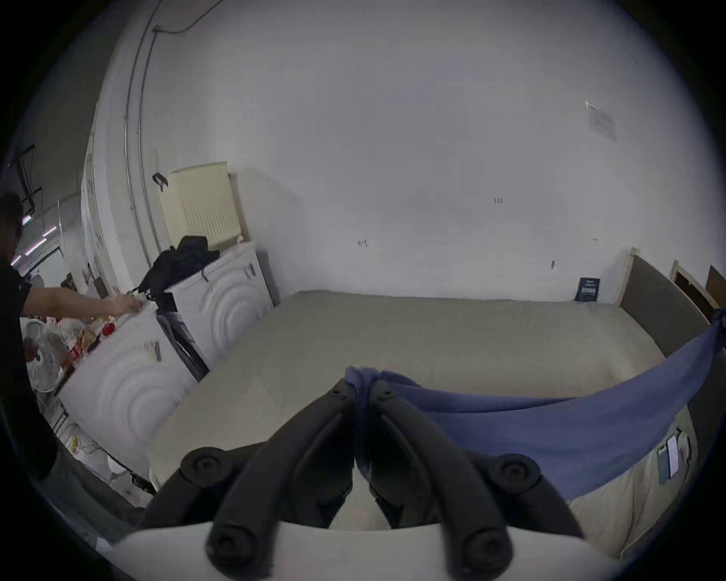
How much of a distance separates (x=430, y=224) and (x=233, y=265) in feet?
3.16

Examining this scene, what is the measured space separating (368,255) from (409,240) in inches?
8.59

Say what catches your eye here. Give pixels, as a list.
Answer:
- cloth (550, 424)
- person (15, 313)

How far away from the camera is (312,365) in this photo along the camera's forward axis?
69.7cm

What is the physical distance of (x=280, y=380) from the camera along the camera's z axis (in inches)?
25.30

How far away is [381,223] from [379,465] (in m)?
0.97

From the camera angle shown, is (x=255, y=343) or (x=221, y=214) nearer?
(x=255, y=343)

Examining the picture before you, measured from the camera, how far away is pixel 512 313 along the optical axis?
80.4 centimetres

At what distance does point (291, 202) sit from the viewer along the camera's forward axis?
3.386 feet

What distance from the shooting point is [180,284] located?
65.5 centimetres

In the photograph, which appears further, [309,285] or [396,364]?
[309,285]

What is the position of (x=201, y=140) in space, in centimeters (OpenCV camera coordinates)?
(-110.3, -102.9, 93.7)

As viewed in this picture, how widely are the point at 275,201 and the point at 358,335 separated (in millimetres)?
842

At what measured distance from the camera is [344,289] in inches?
47.20

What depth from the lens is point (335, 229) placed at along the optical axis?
3.413 feet

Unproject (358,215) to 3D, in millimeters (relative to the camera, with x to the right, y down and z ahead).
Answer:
(-24, -360, 976)

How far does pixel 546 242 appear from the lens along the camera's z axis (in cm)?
75.5

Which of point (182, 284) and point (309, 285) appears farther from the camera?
point (309, 285)
